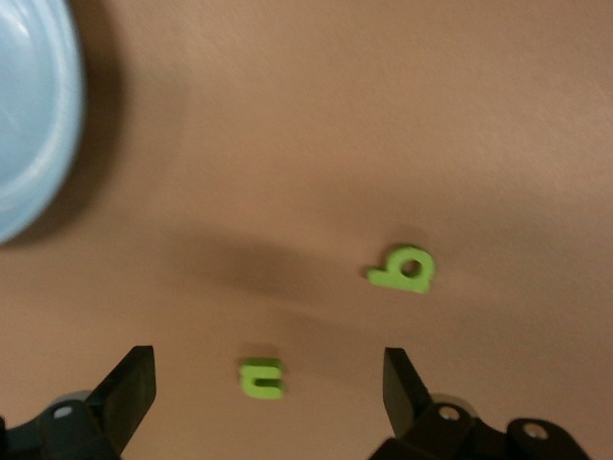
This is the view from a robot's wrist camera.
- What 3D move, in the hand's own frame, puts the fingertips on the sky blue plate at column 24, row 62 in cm? Positive means left and down and forward.
= [12.9, -14.2, 4.9]
